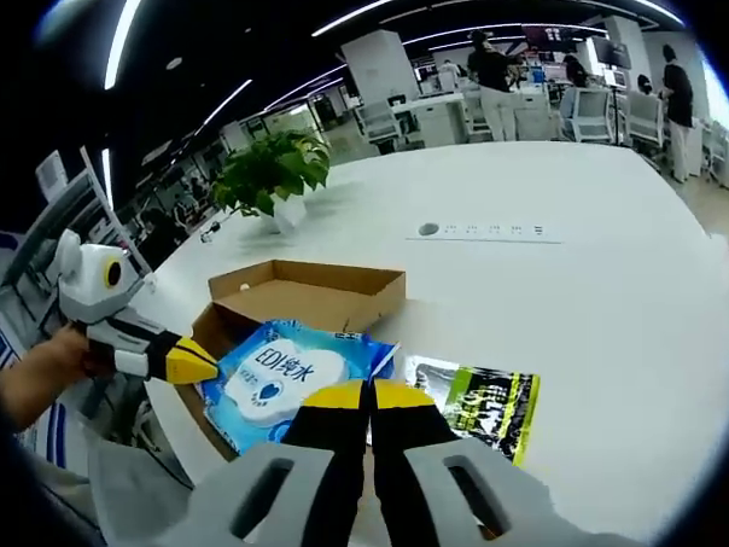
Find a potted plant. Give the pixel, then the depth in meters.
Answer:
(270, 170), 0.599 meters

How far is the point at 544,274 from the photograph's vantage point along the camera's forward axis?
29.6 cm

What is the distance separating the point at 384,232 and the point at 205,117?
657.6cm

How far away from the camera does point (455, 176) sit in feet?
2.04

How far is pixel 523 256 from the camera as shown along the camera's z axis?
0.34m

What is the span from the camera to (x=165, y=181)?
14.604 feet

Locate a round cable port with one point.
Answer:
(430, 230)

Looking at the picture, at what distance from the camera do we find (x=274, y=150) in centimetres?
59.2

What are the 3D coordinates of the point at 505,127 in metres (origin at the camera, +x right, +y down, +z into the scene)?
(1.417, -1.469, 1.968)

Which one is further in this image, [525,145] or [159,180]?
[159,180]

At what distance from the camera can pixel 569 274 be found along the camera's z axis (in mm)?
276

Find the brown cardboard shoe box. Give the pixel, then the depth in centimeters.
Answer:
[307, 287], 43.3 centimeters

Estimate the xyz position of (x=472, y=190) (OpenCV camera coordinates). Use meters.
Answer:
(0.253, -0.195, 0.537)

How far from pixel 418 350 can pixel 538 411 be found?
16.3 centimetres

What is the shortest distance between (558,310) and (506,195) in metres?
0.32

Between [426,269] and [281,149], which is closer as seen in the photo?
[426,269]

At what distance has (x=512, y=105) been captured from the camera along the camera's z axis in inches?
70.06

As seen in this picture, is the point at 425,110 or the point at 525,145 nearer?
the point at 525,145

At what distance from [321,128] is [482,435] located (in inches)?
249.12

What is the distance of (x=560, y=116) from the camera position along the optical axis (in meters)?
1.47
